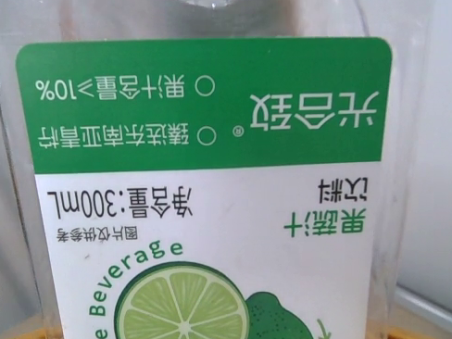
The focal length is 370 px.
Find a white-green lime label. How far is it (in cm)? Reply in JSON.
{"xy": [208, 169], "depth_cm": 5.5}
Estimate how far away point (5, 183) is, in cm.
71.5
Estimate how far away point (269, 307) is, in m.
0.06
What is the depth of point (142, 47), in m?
0.05
